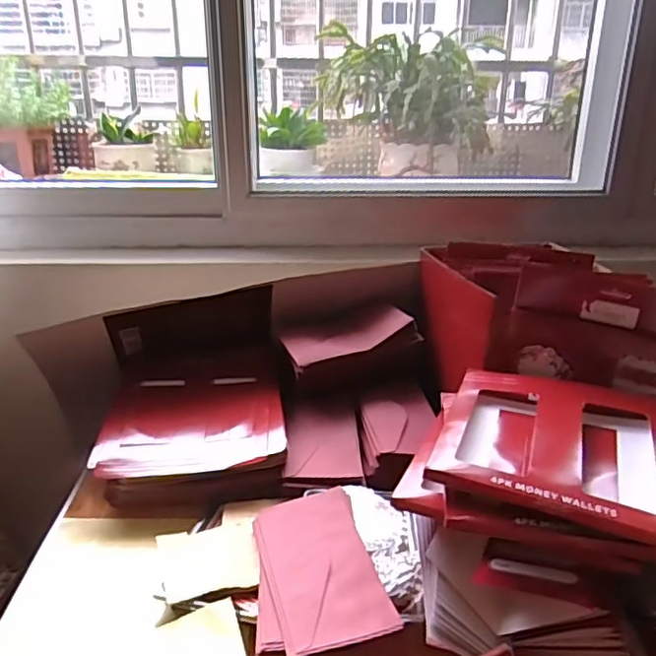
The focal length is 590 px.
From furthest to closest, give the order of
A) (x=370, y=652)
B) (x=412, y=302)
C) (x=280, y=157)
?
(x=280, y=157) → (x=412, y=302) → (x=370, y=652)

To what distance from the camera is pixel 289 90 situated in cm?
138.3

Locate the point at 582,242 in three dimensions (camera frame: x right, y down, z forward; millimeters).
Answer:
(424, -142, 984)

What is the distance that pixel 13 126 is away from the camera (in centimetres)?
117.4

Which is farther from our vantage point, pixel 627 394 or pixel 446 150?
pixel 446 150

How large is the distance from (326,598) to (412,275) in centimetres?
50.2

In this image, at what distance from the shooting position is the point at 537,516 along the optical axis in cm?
45.2

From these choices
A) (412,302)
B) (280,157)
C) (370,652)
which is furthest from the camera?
(280,157)

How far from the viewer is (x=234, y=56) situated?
861 millimetres

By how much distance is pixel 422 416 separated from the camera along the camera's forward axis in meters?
0.788

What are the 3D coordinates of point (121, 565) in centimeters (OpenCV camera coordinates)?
(-20.7, 23.8, 59.2)

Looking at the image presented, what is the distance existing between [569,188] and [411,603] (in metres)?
0.737

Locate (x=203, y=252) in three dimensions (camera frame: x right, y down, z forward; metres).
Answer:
(-0.200, -0.121, 0.948)

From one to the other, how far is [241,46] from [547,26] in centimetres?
87.9

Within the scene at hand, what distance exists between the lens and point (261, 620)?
506 mm

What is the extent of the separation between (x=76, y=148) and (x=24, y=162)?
0.729ft

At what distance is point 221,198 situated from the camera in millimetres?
929

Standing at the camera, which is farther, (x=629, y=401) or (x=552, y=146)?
(x=552, y=146)

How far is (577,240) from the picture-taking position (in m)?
0.984

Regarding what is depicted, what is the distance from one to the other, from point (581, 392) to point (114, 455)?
0.536 m

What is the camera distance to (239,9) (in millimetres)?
837

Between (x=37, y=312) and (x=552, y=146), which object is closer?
(x=37, y=312)

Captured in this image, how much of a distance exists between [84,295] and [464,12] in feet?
3.542
